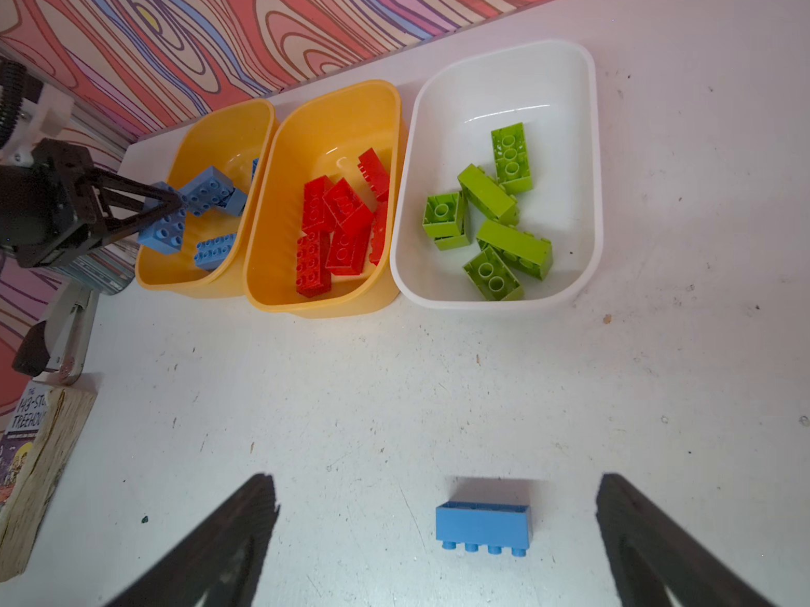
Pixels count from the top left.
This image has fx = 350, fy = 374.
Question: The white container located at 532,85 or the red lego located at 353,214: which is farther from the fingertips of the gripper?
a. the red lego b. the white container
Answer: b

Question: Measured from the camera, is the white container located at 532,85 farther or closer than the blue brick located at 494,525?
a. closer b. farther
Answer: b

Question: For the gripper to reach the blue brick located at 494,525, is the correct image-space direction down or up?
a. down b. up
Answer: a

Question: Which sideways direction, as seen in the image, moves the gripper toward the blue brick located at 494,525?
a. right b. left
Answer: a

